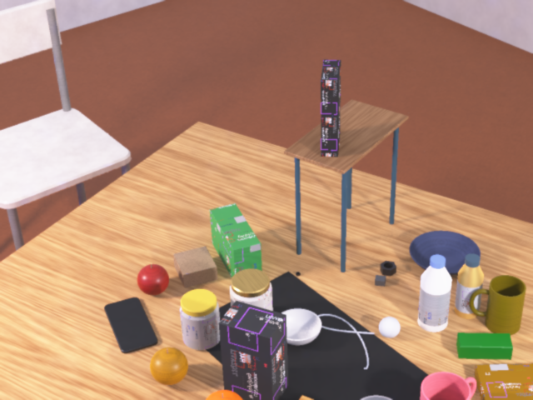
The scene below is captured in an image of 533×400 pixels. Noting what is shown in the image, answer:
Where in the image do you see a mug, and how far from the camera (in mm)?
[502, 304], 1874 mm

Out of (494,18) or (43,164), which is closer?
(43,164)

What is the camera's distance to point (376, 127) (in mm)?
2070

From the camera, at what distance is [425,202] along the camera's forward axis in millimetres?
2324

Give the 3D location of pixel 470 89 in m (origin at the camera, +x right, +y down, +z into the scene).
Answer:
(0.901, -0.488, 4.176)

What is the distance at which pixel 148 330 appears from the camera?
76.93 inches

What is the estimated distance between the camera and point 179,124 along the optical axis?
13.132 ft

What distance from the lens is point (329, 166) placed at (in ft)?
6.376

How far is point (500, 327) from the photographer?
1907 mm

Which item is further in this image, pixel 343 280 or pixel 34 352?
pixel 343 280

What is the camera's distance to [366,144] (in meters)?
2.010

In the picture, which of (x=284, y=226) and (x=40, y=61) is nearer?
(x=284, y=226)

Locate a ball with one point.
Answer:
(389, 327)

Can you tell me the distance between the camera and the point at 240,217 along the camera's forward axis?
6.967 ft

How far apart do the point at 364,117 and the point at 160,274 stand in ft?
1.865

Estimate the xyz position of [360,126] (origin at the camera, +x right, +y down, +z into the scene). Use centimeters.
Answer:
(20.6, -16.2, 207.6)

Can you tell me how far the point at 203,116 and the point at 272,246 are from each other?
1.941 meters

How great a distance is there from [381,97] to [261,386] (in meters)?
2.571

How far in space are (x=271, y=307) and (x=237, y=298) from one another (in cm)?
8.5
